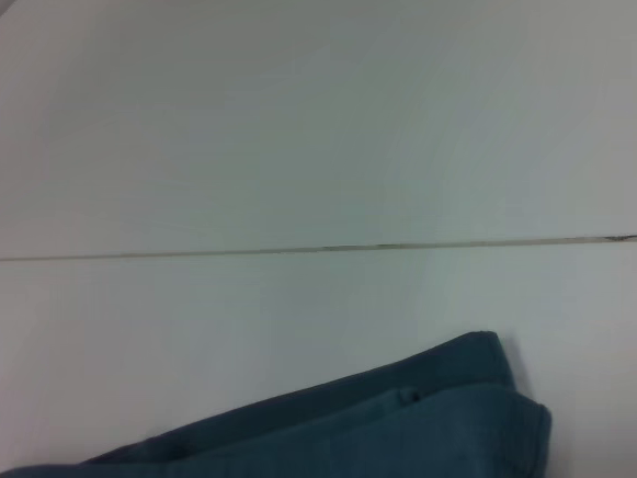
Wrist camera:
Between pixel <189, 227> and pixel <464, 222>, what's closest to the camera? pixel <464, 222>
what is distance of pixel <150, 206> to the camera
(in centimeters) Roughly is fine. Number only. 45
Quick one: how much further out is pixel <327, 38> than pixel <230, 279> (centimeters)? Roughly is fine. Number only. 13
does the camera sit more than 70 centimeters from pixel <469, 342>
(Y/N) N
